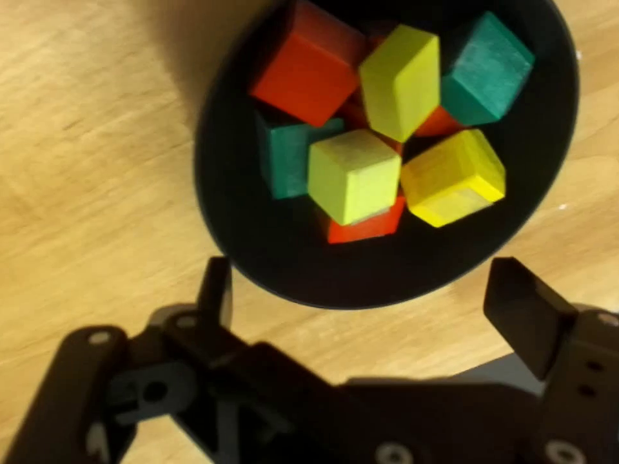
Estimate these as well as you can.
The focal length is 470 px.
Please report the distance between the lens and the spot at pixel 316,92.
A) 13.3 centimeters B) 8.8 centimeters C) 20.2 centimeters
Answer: C
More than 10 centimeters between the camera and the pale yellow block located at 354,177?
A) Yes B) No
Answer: A
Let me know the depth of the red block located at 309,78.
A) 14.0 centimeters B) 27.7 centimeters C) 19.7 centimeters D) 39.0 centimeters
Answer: C
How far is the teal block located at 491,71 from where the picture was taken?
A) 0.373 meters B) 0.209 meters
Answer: B
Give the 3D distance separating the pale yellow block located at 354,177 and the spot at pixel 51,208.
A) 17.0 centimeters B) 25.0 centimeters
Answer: A
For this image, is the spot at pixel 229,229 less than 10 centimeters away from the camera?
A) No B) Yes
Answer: A
